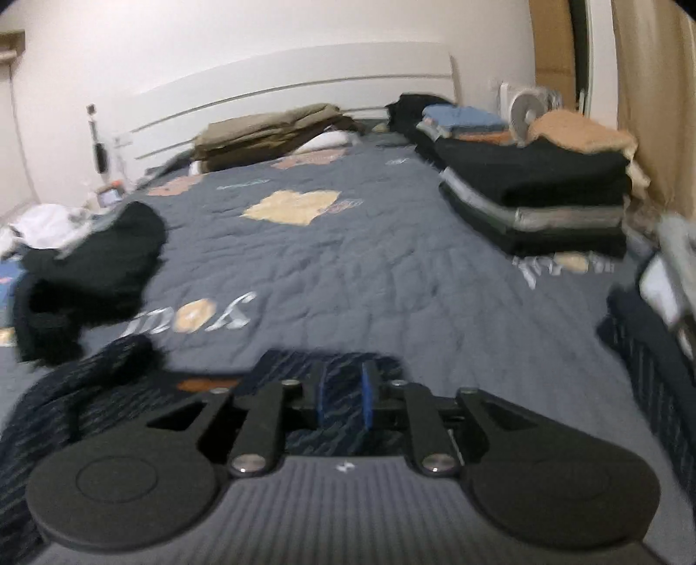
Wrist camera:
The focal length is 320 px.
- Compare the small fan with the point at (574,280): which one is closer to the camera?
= point at (574,280)
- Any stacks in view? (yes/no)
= yes
